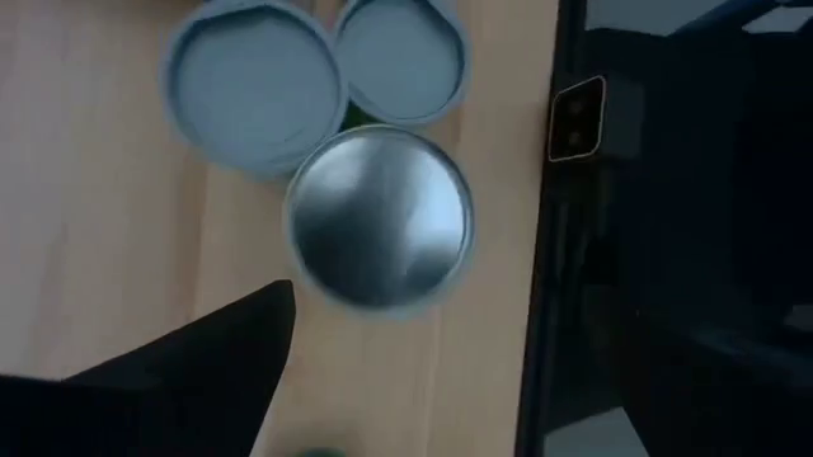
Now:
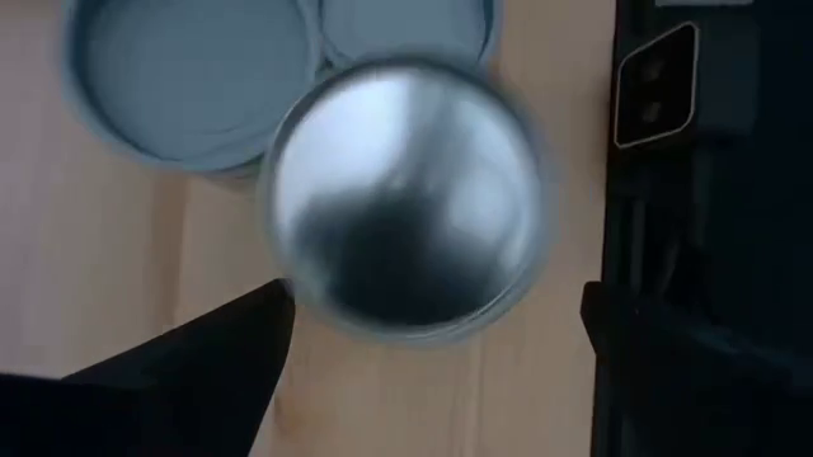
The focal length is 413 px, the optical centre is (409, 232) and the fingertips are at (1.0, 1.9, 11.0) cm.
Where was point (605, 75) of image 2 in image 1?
[544, 104]
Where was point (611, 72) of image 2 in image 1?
[548, 102]
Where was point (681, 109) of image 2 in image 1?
[592, 140]
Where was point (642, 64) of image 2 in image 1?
[568, 100]
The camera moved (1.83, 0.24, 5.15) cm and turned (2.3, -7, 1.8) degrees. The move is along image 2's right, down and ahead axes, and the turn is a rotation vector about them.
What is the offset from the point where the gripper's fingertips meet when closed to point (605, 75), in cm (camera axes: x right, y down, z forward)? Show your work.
In image 1: (544, 104)
Lens distortion: small
Without the rotation = (544, 104) rotated by (-2.3, 7, -1.8) degrees = (596, 111)
Parallax in y = 111 - 75 = 36 px
Pixels from centre = 111 - 232 = -121 px
Depth = (focal length * move down - pixels from centre * move ahead) / parallax = (413 * 0.24 - (-121) * 5.15) / 36 = (99.12 - (-623.15)) / 36 = 722.27 / 36 = 20.1 cm
Right of the camera: about 9.7 cm
Down from the camera: about -7.7 cm
Offset = (right, down, depth) - fingertips = (9.7, -7.7, 20.1) - (1.0, 1.9, 11.0) = (8.7, -9.6, 9.1) cm
Is that point where the fingertips would close? no
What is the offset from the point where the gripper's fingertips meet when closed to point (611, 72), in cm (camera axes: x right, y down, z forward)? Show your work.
In image 1: (548, 102)
Lens distortion: small
Without the rotation = (548, 102) rotated by (-2.3, 7, -1.8) degrees = (601, 109)
Parallax in y = 109 - 72 = 37 px
Pixels from centre = 109 - 232 = -123 px
Depth = (focal length * move down - pixels from centre * move ahead) / parallax = (413 * 0.24 - (-123) * 5.15) / 37 = (99.12 - (-633.45)) / 37 = 732.57 / 37 = 19.8 cm
Right of the camera = (x - centre x) * depth / focal length = (611 - 409) * 19.8 / 413 = 9.7 cm
Down from the camera = (y - centre y) * depth / focal length = (72 - 232) * 19.8 / 413 = -7.7 cm
Offset = (right, down, depth) - fingertips = (9.7, -7.7, 19.8) - (1.0, 1.9, 11.0) = (8.7, -9.6, 8.8) cm
Is that point where the fingertips would close? no
